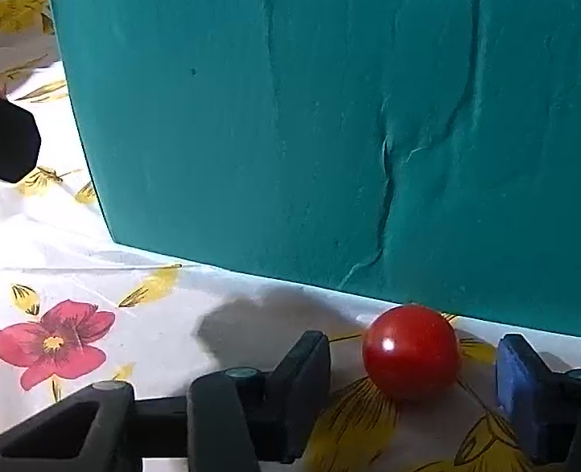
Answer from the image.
[INFO] nearer item, the spot at pixel (138, 183) vs the spot at pixel (364, 98): spot at pixel (364, 98)
[INFO] distance camera to the spot at pixel (398, 406) (cm): 15
[INFO] measured depth of the spot at pixel (95, 355) (cm): 18
[INFO] estimated depth of the spot at pixel (271, 164) (cm): 16
[INFO] the spot at pixel (24, 221) depth (from camera) (cm): 24
[INFO] depth at the spot at pixel (123, 397) (cm): 9
